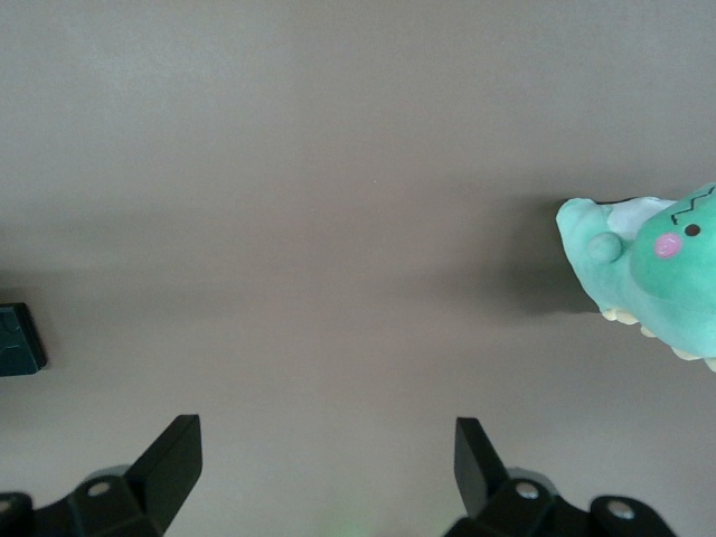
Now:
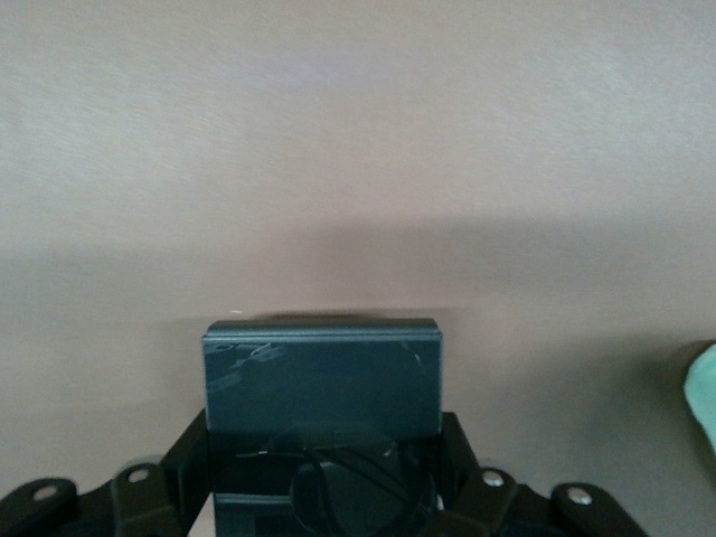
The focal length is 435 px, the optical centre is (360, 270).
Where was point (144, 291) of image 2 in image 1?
[340, 171]
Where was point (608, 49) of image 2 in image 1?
[526, 73]
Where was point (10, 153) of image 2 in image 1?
[294, 118]
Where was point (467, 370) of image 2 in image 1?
[464, 206]
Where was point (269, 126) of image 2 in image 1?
[390, 107]
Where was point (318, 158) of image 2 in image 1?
[408, 119]
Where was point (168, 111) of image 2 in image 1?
[353, 101]
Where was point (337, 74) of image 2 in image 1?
[417, 85]
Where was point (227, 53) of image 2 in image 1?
[376, 78]
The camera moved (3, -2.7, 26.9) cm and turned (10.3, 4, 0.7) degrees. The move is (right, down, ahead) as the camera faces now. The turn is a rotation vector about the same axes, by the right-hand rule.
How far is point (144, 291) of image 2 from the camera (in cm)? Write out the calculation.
In image 1: (340, 171)
Lens distortion: small
Without the rotation = (340, 171) rotated by (-10.3, -4, -0.7) degrees = (309, 251)
Parallax in x = 309 - 144 = 165 px
Pixels from centre = 309 - 360 = -51 px
Depth = (focal length * move right - pixels from centre * move ahead) / parallax = (435 * 3 - (-51) * 26.9) / 165 = (1305 - (-1371.9)) / 165 = 2676.9 / 165 = 16.2 cm
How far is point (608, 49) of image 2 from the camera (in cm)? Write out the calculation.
In image 1: (526, 73)
Lens distortion: small
Without the rotation = (526, 73) rotated by (-10.3, -4, -0.7) degrees = (481, 163)
Parallax in x = 481 - 608 = -127 px
Pixels from centre = 481 - 360 = 121 px
Depth = (focal length * move right - pixels from centre * move ahead) / parallax = (435 * 3 - 121 * 26.9) / (-127) = (1305 - 3254.9) / (-127) = -1949.9 / (-127) = 15.4 cm
